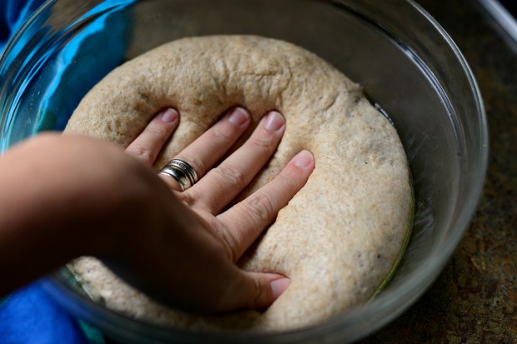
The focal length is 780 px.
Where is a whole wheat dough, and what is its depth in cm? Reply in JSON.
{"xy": [316, 218], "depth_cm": 45.4}
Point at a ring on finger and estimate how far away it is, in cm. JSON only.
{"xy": [180, 173], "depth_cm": 47.2}
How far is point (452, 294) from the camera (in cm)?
47.5
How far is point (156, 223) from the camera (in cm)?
35.4
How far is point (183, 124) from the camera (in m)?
0.51
